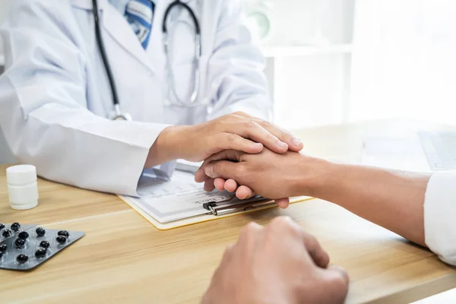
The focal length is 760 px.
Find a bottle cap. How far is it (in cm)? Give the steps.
Location: (21, 175)
Edge pixels: (6, 177), (36, 172)
Apparent span = √((36 − 6)² + (177 − 172)²) = 30 px
Real span ≈ 4.4 cm
Depth = focal length × real span ÷ apparent span = 760 × 4.4 ÷ 30 = 111.5 cm
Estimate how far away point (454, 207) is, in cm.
93.0
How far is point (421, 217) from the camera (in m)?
0.952
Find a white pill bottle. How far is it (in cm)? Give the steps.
Location: (22, 186)
Edge pixels: (20, 165), (24, 209)
Apparent span = √((24 − 20)² + (209 − 165)²) = 44 px
Real span ≈ 6.4 cm
Depth = focal length × real span ÷ apparent span = 760 × 6.4 ÷ 44 = 110.5 cm
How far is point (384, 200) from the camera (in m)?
0.984
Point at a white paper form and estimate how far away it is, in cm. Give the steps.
Location: (175, 197)
Edge pixels: (122, 197), (247, 201)
Apparent span = √((247 − 122)² + (201 − 197)²) = 125 px
Real span ≈ 18.7 cm
Depth = focal length × real span ÷ apparent span = 760 × 18.7 ÷ 125 = 113.7 cm
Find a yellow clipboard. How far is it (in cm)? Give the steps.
Location: (200, 217)
Edge pixels: (125, 202), (312, 197)
Apparent span = √((312 − 125)² + (202 − 197)²) = 187 px
Real span ≈ 25.6 cm
Depth = focal length × real span ÷ apparent span = 760 × 25.6 ÷ 187 = 104.0 cm
